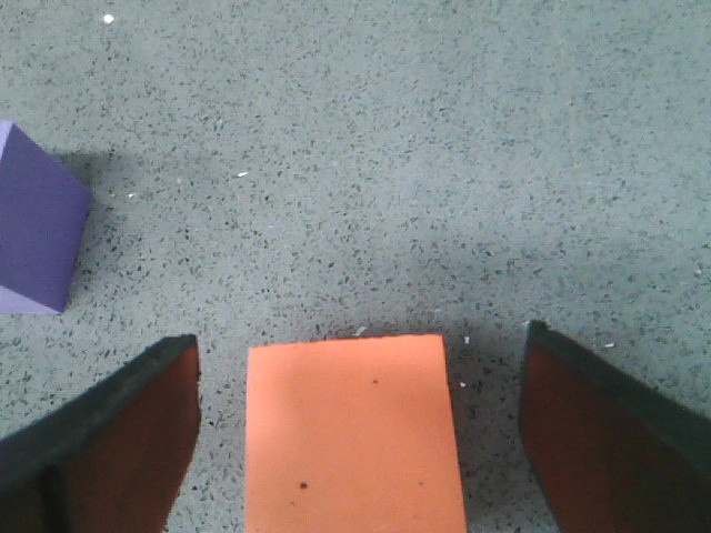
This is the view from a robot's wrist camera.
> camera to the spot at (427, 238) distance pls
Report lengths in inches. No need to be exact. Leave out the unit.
10
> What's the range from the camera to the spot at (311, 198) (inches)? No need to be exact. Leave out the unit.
10
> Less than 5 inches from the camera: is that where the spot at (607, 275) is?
No
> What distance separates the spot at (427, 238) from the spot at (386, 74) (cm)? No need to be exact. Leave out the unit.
9
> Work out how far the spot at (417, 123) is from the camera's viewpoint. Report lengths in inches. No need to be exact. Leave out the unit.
10
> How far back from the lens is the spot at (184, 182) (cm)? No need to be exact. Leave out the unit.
26
